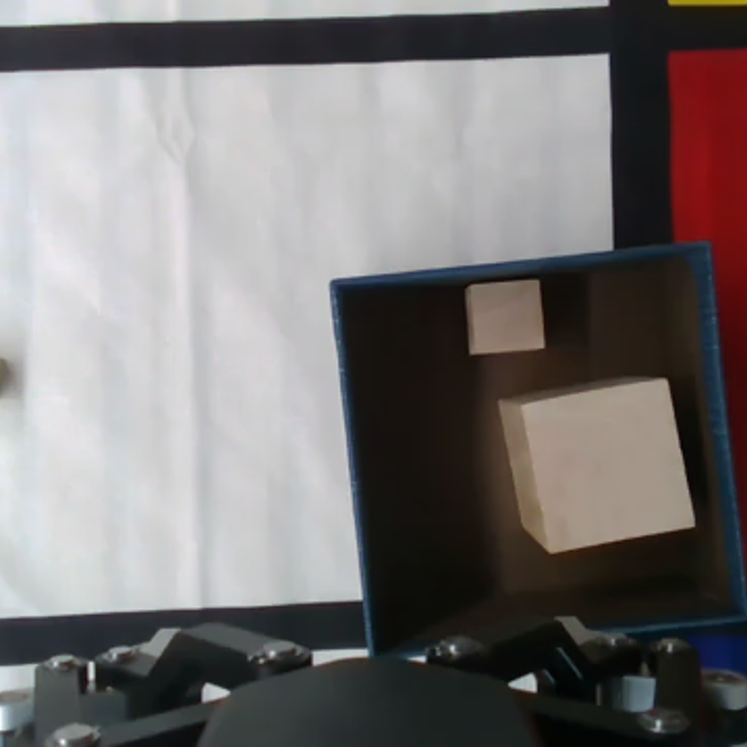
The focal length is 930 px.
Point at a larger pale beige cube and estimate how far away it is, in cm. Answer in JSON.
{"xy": [590, 434], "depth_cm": 36.4}
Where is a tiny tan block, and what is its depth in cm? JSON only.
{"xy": [507, 324], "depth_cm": 39.6}
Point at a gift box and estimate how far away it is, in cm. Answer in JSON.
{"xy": [459, 573], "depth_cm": 42.0}
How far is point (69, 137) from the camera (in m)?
0.422
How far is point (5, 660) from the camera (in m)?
0.420
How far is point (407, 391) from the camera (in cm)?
41.9
